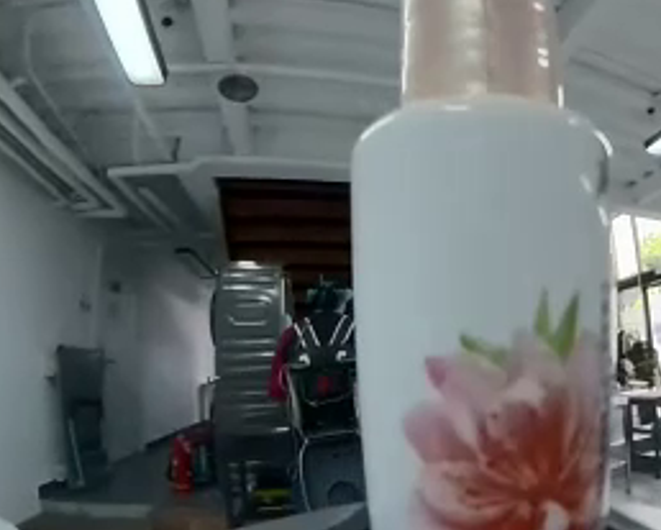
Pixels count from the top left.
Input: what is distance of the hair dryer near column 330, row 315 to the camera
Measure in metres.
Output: The camera can't see the hair dryer from here.
Input: What depth would a depth sensor at the camera report for the spot at column 641, row 62 in metres?
Output: approx. 1.86 m
